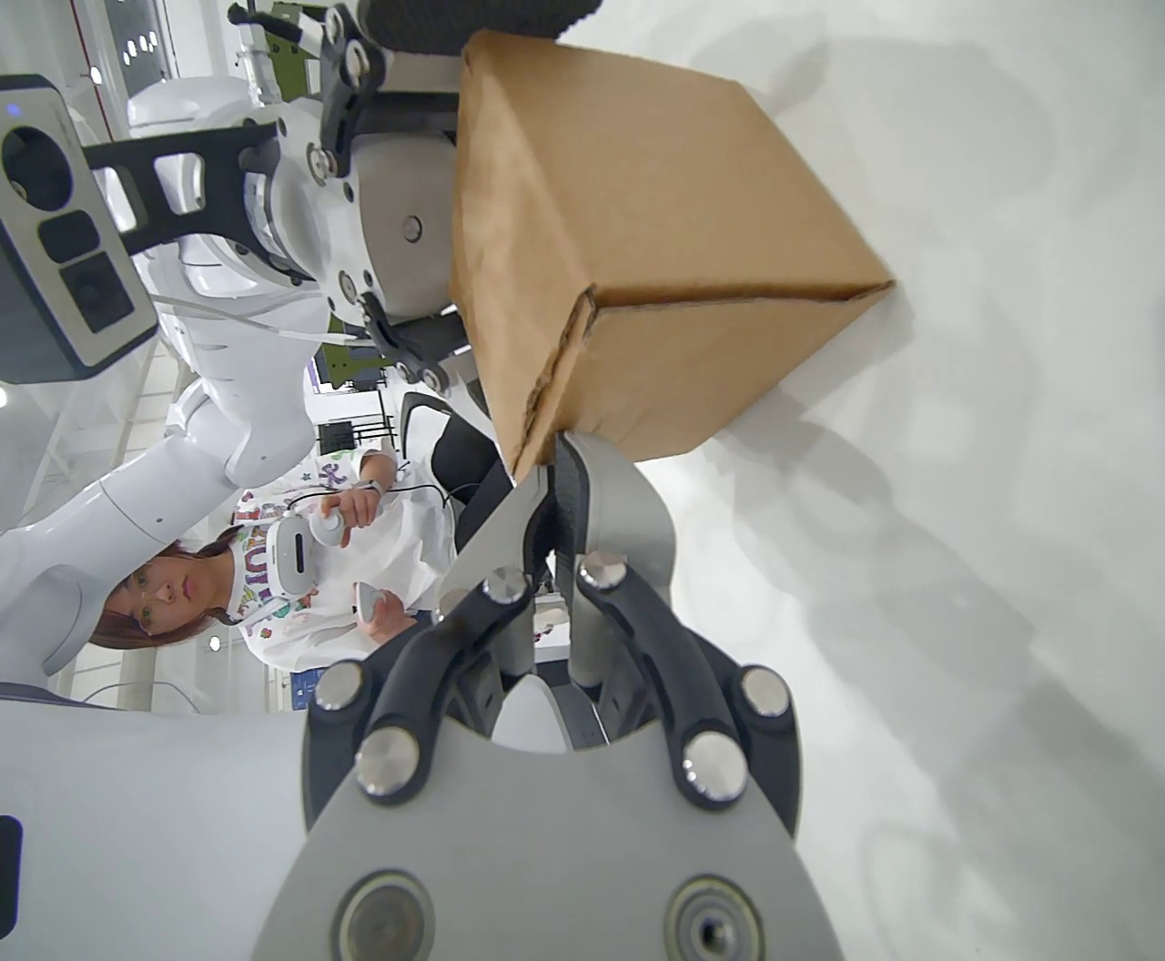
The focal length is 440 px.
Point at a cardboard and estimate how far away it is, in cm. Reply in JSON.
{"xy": [649, 255], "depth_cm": 7.9}
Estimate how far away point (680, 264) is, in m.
0.08
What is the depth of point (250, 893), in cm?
28.0
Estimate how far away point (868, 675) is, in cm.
12.2
